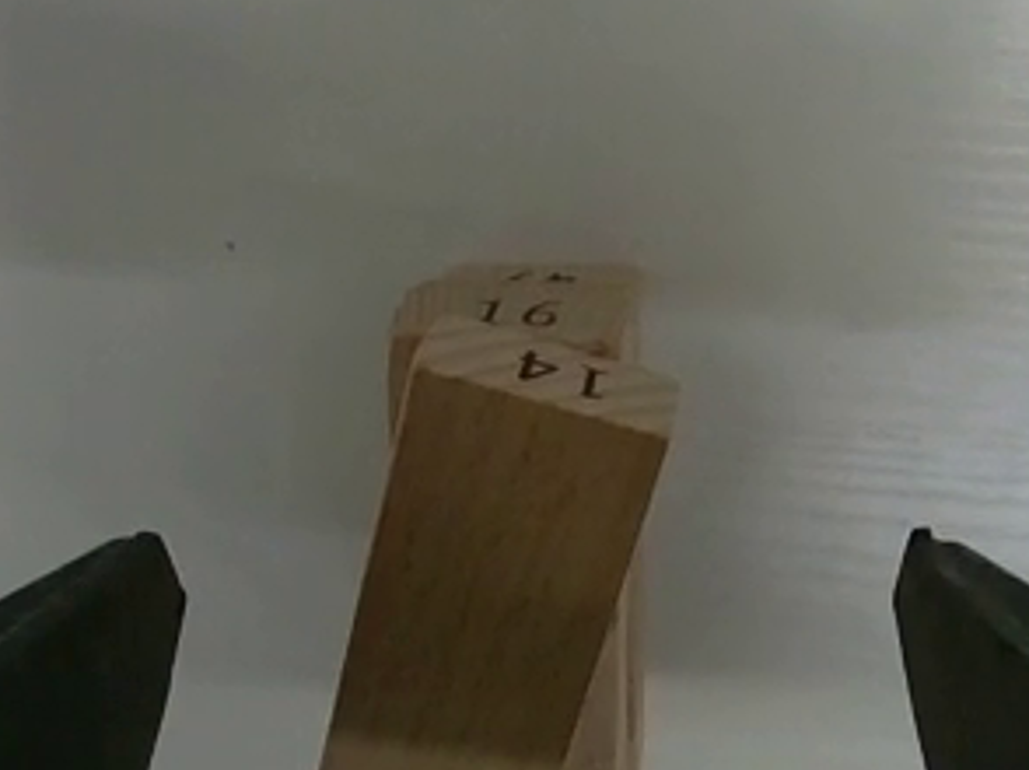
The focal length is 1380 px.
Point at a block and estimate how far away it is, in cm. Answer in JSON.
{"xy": [526, 460], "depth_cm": 12.6}
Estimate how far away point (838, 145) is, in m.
0.170
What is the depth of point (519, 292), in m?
0.162
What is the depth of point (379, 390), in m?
0.189
